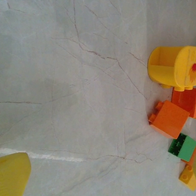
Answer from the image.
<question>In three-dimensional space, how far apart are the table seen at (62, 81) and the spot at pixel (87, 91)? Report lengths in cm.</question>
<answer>2.3</answer>
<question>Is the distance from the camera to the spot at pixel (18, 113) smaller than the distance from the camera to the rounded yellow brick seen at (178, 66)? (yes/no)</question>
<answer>yes</answer>
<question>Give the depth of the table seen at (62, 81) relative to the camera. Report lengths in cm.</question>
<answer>12.1</answer>
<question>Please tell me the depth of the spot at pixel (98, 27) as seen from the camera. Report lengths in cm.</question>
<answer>12.7</answer>
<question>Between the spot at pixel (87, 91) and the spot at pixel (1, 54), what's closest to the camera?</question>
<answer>spot at pixel (1, 54)</answer>
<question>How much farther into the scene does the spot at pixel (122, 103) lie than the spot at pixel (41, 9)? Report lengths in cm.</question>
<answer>5.2</answer>
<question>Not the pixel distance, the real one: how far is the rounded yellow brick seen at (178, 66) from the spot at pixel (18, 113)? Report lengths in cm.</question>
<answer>13.0</answer>
